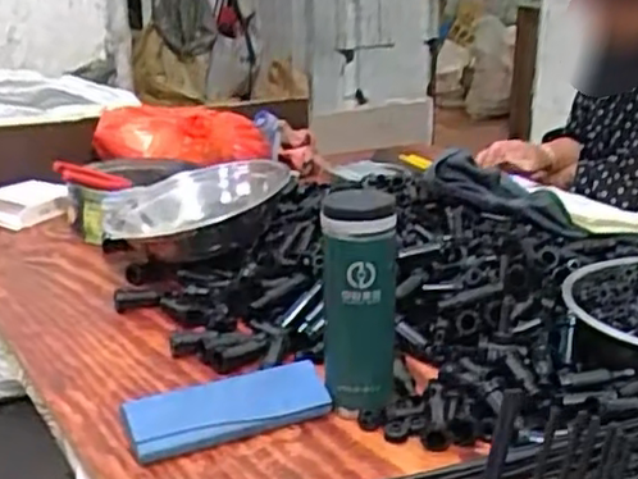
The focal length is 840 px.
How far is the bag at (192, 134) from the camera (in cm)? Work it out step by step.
Opposite edges: (91, 139), (270, 143)
Actual span ≈ 29.7 cm
Span in the image = √((270 - 91)² + (143 - 139)²) = 179 px
Distance from the camera = focal length · actual span / span in the image = 840 · 29.7 / 179 = 139.4 cm
